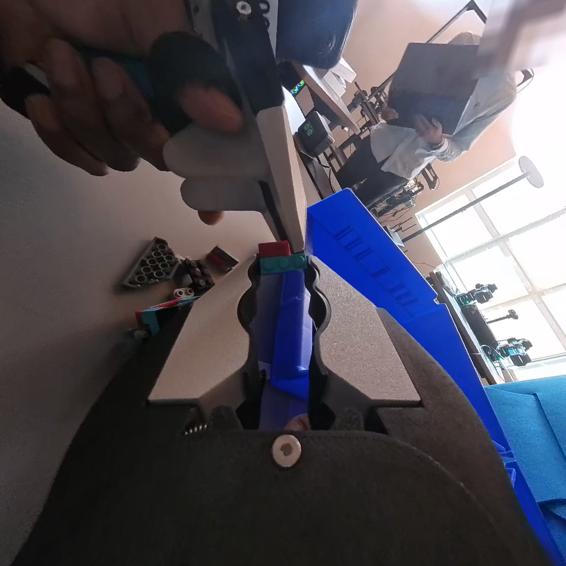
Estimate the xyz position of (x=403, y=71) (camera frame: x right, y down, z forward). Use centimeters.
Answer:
(60.4, -106.0, 122.7)

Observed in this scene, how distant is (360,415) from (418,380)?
0.072 feet

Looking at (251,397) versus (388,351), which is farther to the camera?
(251,397)

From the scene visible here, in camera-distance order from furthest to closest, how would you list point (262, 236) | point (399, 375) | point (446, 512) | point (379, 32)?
point (379, 32) → point (262, 236) → point (399, 375) → point (446, 512)

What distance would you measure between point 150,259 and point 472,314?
267.0 centimetres

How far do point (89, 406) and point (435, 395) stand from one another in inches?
6.01

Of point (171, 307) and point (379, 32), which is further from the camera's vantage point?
point (379, 32)

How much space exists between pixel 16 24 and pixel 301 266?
0.528ft

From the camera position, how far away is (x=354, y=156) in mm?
1889

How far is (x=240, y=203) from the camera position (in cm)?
14.8

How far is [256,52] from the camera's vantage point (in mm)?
106

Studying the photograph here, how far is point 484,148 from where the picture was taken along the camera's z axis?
9.806ft

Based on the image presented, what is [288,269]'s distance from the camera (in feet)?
0.424

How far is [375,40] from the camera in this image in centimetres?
338.7

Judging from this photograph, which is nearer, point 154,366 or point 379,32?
point 154,366

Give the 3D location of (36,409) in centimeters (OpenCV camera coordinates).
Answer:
(-11.0, 5.7, 11.2)

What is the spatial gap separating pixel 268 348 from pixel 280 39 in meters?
0.232

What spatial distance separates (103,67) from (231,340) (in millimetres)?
137

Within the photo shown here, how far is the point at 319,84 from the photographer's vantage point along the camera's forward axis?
116.5 cm

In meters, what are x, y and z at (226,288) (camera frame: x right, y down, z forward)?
(-0.024, 0.003, 0.104)

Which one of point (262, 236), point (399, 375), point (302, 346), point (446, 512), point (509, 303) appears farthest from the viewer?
point (509, 303)

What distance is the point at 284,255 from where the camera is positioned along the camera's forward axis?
13.0cm

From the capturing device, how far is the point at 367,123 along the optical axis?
9.631ft
